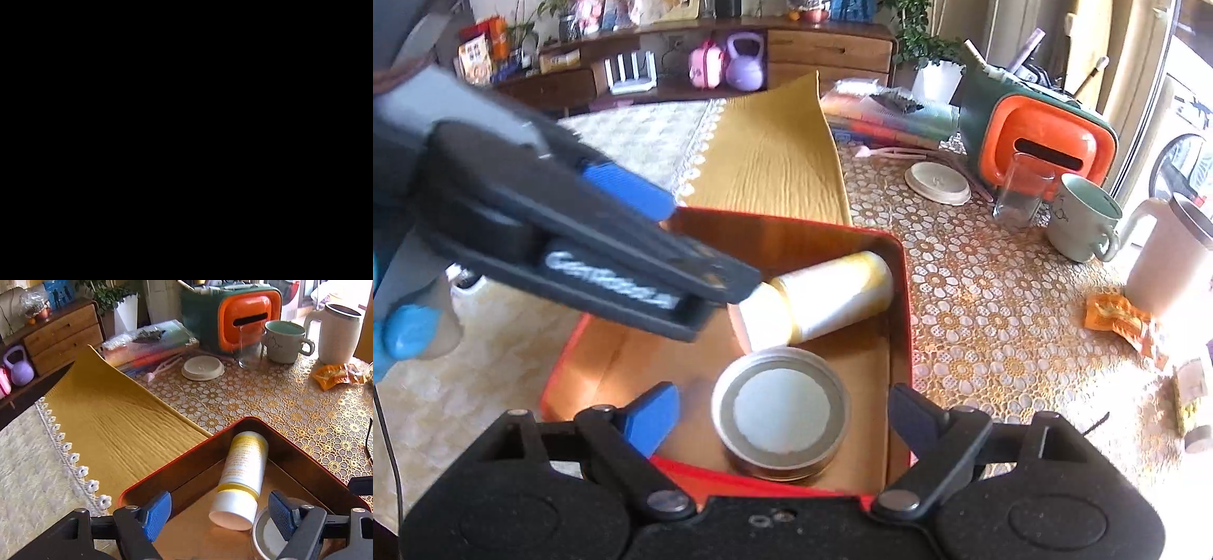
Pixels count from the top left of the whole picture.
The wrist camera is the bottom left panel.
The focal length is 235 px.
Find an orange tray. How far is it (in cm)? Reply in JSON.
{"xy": [301, 456], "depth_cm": 23.8}
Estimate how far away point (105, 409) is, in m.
0.39
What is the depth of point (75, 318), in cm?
110.4
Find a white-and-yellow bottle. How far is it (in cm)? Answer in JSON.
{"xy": [243, 478], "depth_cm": 22.6}
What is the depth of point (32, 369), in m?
1.09
